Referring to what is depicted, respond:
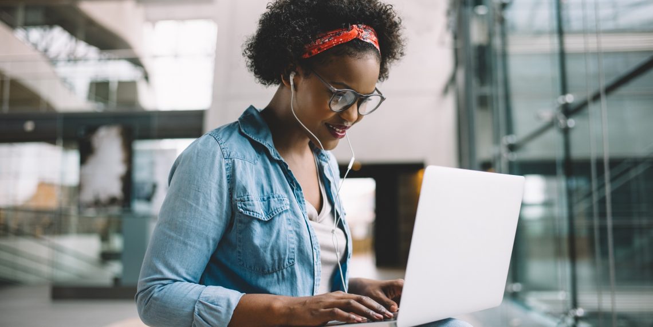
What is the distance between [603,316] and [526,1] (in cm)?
265

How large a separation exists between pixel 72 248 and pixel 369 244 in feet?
25.7

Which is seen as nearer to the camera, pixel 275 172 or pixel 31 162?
pixel 275 172

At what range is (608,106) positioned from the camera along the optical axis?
263 cm

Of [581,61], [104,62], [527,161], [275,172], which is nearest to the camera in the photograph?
[275,172]

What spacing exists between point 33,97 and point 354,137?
5.10 meters

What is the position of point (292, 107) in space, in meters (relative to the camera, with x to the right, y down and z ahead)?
(-0.08, -0.13, 1.08)

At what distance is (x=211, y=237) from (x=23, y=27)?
25.6ft

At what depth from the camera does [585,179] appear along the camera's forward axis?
2.99 m

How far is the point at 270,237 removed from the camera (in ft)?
3.03

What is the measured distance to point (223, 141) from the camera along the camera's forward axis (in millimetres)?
939

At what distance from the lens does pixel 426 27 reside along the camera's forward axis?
14.8 feet

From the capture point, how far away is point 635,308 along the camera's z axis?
94.7 inches

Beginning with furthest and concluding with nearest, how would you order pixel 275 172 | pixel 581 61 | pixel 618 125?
pixel 581 61
pixel 618 125
pixel 275 172

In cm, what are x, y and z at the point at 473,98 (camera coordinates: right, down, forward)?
(172, -75, 535)

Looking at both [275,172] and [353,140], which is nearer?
[275,172]

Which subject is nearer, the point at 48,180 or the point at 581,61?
the point at 581,61

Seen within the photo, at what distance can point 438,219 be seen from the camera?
30.4 inches

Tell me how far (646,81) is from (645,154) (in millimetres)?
364

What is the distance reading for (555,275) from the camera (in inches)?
141

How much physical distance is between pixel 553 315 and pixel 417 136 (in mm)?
2385

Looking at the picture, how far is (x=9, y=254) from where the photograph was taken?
23.8 ft

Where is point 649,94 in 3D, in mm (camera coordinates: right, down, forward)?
(1600, -342, 2270)
